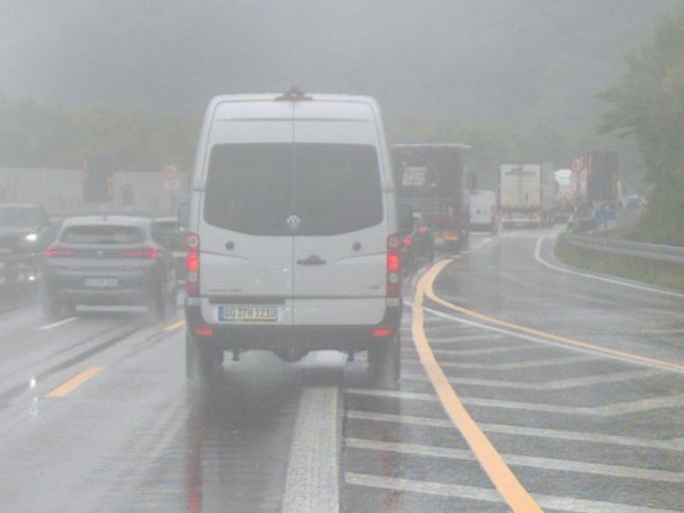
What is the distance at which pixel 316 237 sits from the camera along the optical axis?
106 feet

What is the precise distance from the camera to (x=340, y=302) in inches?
1275

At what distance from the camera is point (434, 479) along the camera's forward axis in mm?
32077

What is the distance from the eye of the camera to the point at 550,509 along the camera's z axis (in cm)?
1929

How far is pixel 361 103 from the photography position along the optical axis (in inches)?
1273

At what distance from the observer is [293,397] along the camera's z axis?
32.4 meters
